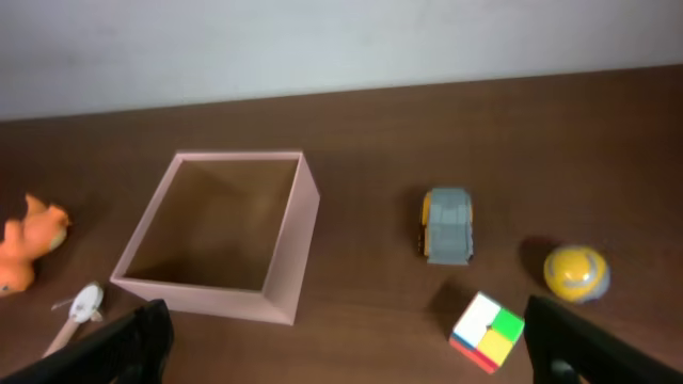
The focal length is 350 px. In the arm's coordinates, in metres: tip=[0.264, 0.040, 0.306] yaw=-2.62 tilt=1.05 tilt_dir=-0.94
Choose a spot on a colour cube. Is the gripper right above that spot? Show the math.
Colour cube: pixel (488, 330)
Where the gripper would land: below the picture
Gap right in the picture ≈ 0.098 m
Gap up in the picture ≈ 0.056 m
Picture right, in the arm's axes = (cos(yaw), sin(yaw)) = (cos(-2.62), sin(-2.62)) = (-0.867, -0.498)
Picture up, in the arm's axes = (-sin(yaw), cos(yaw)) = (0.498, -0.867)
Move = gap right × picture right + gap up × picture up = 0.098 × (-0.867, -0.498) + 0.056 × (0.498, -0.867) = (-0.057, -0.097) m
Goal = tip + move = (0.264, 0.040) + (-0.057, -0.097) = (0.207, -0.057) m
Distance to move = √((-0.057)² + (-0.097)²) = 0.113 m
Lined up (within 0.02 m)? 0.113 ≥ 0.02, so no
